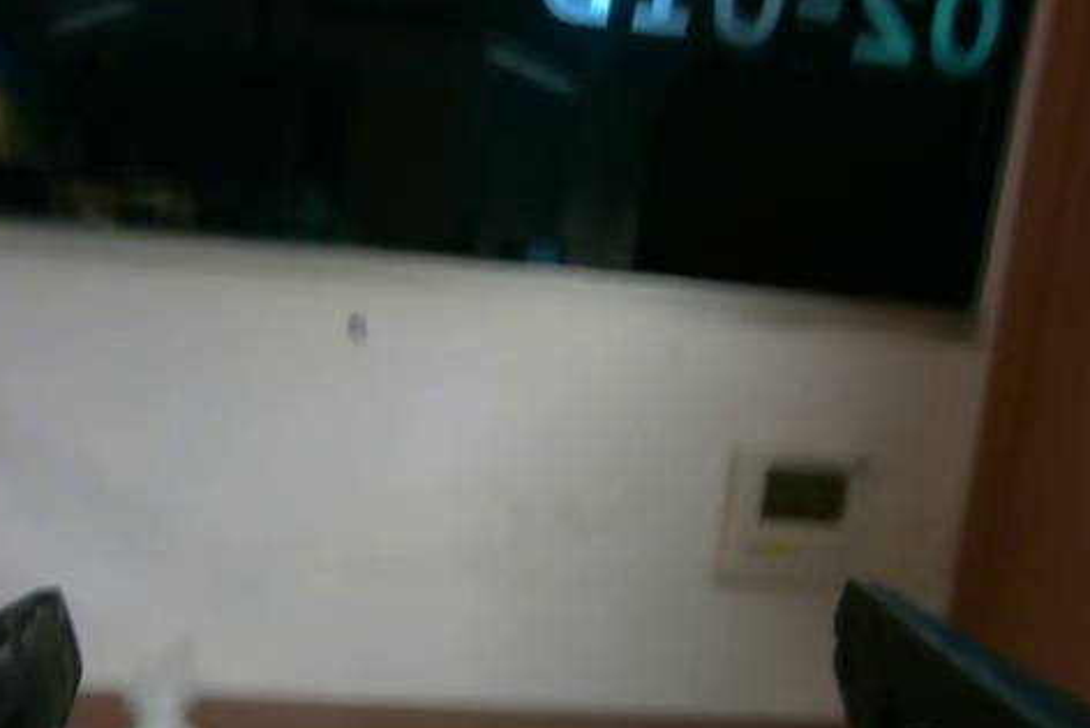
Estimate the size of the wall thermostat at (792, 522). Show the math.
True size ≈ 12.3 cm
Edges: (787, 586), (798, 454)
Apparent size = √((798 - 787)² + (586 - 454)²) = 132 px
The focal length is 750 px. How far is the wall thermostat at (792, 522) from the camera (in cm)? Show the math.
Depth = focal length · true size / apparent size = 750 · 12.3 / 132 = 69.9 cm
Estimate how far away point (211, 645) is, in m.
0.657
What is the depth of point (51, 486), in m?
0.627
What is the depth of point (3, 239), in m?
0.600
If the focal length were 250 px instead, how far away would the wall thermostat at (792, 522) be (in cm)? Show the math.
Depth = focal length · true size / apparent size = 250 · 12.3 / 132 = 23.3 cm
